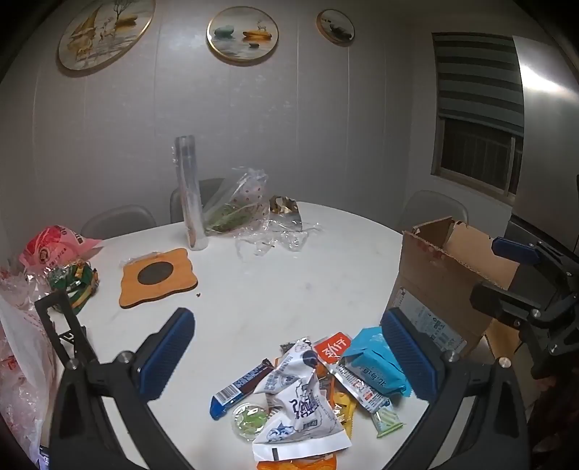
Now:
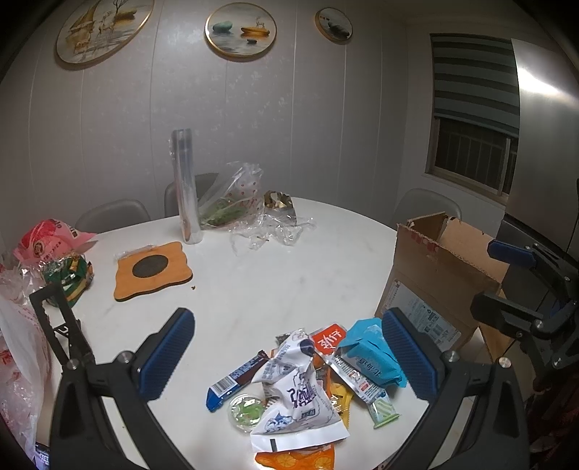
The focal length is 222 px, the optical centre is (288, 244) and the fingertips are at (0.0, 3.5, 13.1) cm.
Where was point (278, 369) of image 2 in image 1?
[281, 380]
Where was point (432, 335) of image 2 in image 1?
[438, 343]
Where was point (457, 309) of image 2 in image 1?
[464, 318]
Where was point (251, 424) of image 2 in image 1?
[254, 432]
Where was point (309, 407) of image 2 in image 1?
[311, 418]
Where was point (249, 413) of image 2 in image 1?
[252, 421]
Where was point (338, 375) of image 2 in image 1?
[342, 384]
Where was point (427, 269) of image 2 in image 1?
[434, 276]
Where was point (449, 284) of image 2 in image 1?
[455, 292]
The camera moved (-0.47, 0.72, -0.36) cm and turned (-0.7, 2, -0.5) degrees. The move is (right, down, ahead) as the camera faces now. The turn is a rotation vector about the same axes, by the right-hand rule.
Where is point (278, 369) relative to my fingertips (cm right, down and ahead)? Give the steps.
Match in image 1: (281, 380)
Lens distortion: too large to triangulate
Estimated depth ~ 17.6 cm
Right of the camera ~ -0.9 cm
Down from the camera ~ 11.2 cm
Offset = (right, down, depth) - fingertips = (-0.9, 11.2, 17.6) - (0.0, 3.5, 13.1) = (-0.9, 7.7, 4.5) cm
If I closed now, would that point be between the fingertips? no
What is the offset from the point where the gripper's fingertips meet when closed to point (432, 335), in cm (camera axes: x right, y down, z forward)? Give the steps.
Match in image 1: (438, 343)
Lens distortion: too large to triangulate
Estimated depth ~ 23.1 cm
Right of the camera ~ 19.2 cm
Down from the camera ~ 12.1 cm
Offset = (right, down, depth) - fingertips = (19.2, 12.1, 23.1) - (0.0, 3.5, 13.1) = (19.2, 8.6, 10.0) cm
If I closed now, would that point be between the fingertips? no
